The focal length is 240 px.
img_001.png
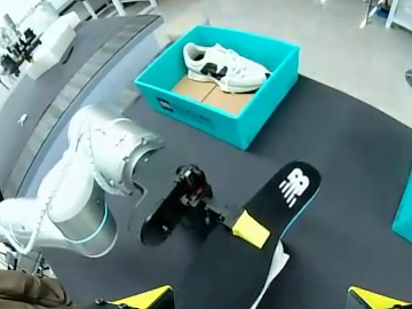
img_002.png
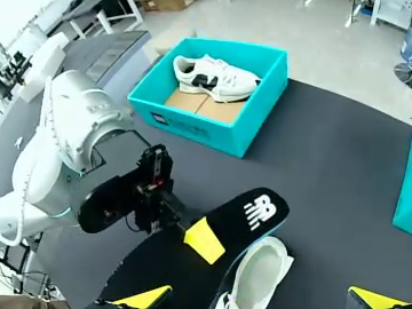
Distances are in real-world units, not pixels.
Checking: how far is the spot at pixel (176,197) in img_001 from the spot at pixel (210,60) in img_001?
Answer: 21.0 inches.
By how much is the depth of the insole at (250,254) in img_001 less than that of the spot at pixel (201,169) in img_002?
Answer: 16.1 inches.
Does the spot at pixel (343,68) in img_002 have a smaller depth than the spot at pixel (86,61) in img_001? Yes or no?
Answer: No.
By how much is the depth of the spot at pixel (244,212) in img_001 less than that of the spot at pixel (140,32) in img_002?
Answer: 40.0 inches.
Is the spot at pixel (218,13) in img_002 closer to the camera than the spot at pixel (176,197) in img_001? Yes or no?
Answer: No.
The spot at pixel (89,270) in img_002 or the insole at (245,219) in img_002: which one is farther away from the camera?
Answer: The spot at pixel (89,270) in img_002.
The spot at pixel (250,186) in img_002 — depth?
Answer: 22.9 inches.
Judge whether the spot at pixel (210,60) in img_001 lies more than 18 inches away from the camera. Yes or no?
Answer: Yes.
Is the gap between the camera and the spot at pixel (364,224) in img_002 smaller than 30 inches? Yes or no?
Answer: Yes.
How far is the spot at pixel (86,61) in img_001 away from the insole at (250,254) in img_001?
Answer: 55.6 inches.
